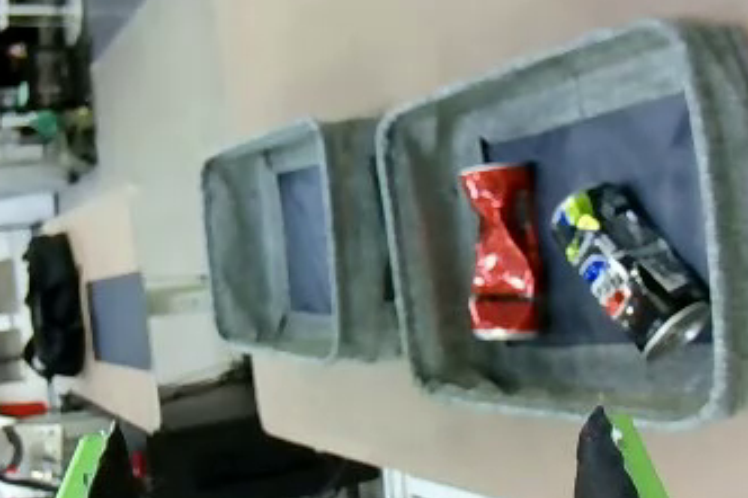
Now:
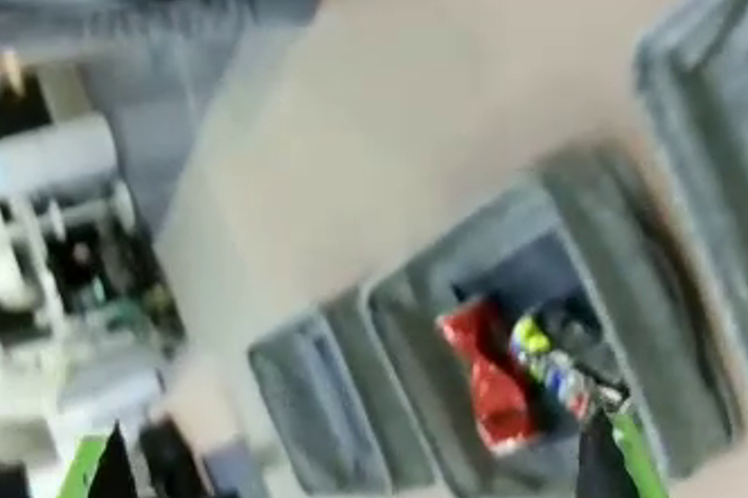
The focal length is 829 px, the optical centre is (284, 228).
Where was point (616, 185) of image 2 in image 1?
[740, 68]
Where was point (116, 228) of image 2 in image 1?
[58, 38]
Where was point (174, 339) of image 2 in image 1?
[84, 162]
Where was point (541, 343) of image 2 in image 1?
[591, 224]
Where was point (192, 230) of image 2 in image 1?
[136, 60]
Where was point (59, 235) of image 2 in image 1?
[0, 28]
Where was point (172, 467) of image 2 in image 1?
[55, 286]
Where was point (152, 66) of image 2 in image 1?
out of view
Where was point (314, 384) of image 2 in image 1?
[261, 220]
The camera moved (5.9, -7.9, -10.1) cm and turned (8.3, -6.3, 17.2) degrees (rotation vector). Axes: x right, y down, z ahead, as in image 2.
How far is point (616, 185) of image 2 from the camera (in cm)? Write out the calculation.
Same point in image 1: (740, 68)
Lens distortion: too large to triangulate
Depth by eye ~ 48.8 cm
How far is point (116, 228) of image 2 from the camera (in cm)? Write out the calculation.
Same point in image 1: (58, 38)
Lens distortion: too large to triangulate
Depth by eye ~ 579.7 cm
